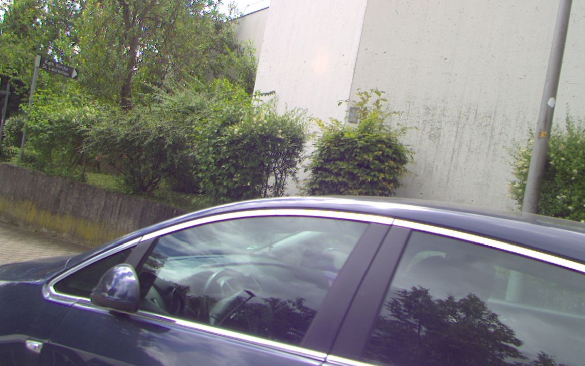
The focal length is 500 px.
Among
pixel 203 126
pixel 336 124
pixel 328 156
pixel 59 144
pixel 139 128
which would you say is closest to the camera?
pixel 328 156

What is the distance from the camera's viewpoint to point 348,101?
7.13m

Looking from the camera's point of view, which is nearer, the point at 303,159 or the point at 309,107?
the point at 303,159

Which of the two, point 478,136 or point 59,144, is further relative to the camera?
point 59,144

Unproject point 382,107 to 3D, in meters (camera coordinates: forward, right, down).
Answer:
(6.17, 1.12, -0.91)

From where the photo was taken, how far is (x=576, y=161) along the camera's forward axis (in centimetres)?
443

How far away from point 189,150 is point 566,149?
4812 millimetres

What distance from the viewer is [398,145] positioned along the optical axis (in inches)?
233

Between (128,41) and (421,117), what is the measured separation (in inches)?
361

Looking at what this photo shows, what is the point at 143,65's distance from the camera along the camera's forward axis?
13.6 metres

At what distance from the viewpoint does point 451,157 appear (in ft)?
21.0

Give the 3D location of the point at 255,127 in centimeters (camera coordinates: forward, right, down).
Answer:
(617, -46, -66)

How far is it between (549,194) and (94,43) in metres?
10.3

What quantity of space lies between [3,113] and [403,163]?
14322mm

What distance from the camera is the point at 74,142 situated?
27.0 ft

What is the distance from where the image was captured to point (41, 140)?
344 inches

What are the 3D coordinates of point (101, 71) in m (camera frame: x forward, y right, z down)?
(11.53, -4.37, -2.46)

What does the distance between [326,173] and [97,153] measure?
4017 millimetres

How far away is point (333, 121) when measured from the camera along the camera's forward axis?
6920 millimetres

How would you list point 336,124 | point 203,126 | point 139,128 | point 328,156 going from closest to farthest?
point 328,156 < point 336,124 < point 139,128 < point 203,126

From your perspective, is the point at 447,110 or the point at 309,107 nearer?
the point at 447,110

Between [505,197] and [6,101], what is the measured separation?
18592 mm

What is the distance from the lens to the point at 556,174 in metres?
4.65
